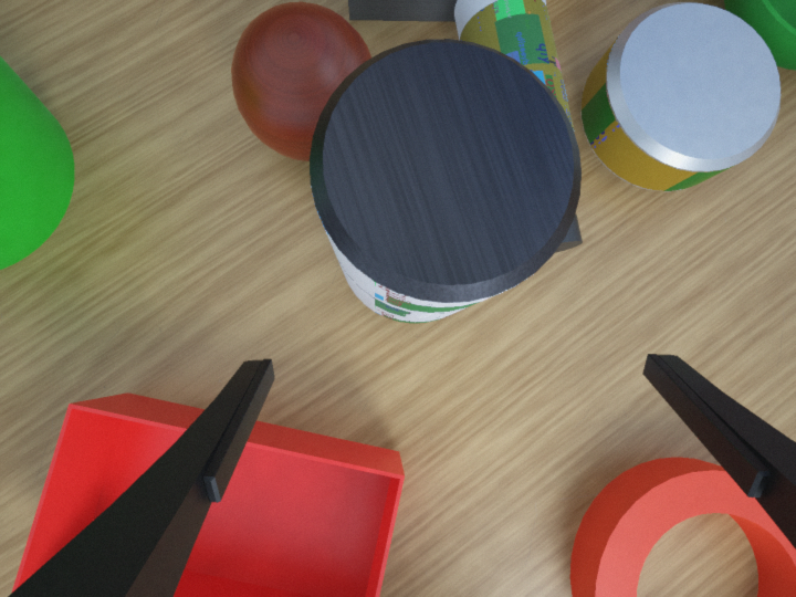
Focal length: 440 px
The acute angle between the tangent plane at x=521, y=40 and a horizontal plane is 6°.
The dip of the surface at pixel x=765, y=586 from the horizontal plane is 90°.
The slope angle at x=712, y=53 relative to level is 0°.
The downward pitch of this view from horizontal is 83°.
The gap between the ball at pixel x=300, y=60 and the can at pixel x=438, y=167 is 15 mm.
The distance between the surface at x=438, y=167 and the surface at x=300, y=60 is 89 mm.
